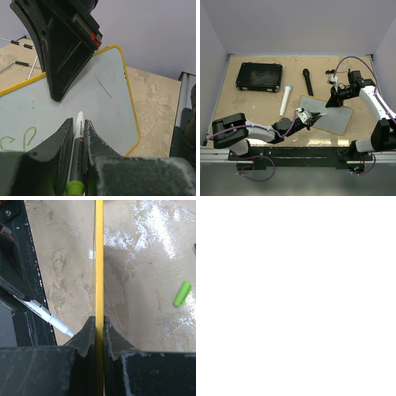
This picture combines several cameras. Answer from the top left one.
Question: Need depth of the white-tipped marker at (79, 139) from the camera.
Answer: 0.125 m.

Question: Need depth of the spot at pixel (115, 108) from the camera.
Answer: 0.281 m.

Question: Need depth of the spot at pixel (71, 180) from the camera.
Answer: 0.091 m.

Question: Need depth of the spot at pixel (70, 108) from the camera.
Answer: 0.218 m.

